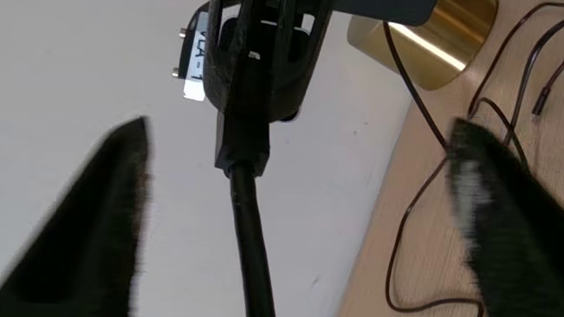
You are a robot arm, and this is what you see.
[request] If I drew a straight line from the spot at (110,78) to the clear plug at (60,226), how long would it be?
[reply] not visible
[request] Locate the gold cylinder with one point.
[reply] (424,40)
